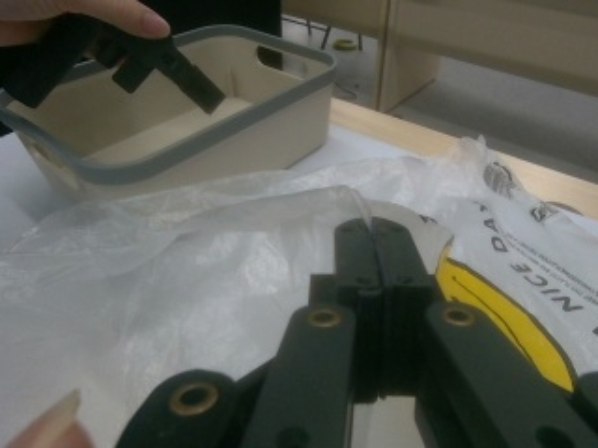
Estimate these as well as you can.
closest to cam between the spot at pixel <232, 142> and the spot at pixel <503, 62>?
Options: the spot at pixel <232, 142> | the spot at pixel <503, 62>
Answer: the spot at pixel <232, 142>
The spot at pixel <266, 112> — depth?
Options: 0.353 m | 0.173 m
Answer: 0.353 m
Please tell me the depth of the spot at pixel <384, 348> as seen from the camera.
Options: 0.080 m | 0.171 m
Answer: 0.080 m
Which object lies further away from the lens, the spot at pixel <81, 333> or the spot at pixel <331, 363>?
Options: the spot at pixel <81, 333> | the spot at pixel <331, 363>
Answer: the spot at pixel <81, 333>
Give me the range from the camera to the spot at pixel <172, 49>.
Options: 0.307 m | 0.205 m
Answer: 0.307 m
